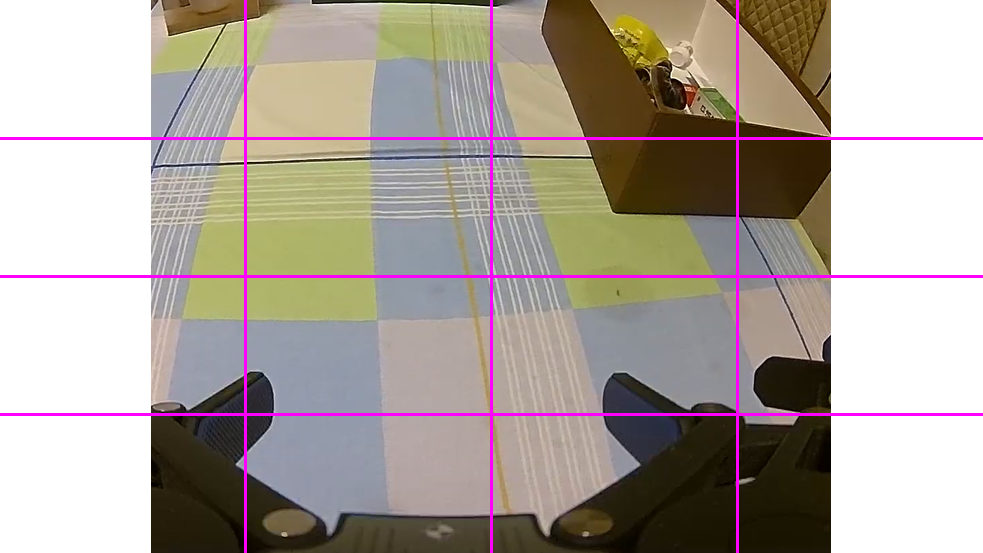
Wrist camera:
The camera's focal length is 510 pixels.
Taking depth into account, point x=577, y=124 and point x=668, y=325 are 251 millimetres apart.
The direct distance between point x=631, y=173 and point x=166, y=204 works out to 411 millimetres.
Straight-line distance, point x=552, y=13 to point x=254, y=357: 536 millimetres.
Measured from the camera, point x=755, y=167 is 425 millimetres away.
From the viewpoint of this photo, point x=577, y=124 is 530 millimetres away.
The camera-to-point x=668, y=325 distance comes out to 393 millimetres.
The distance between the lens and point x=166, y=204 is 382 millimetres.
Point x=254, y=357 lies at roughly 319 millimetres from the camera.
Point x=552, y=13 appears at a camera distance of 588 millimetres.
